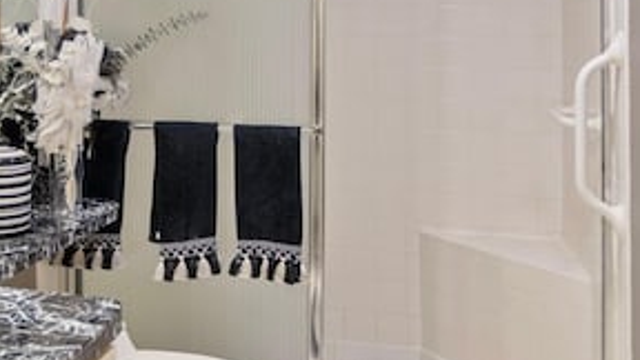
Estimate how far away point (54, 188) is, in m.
2.24
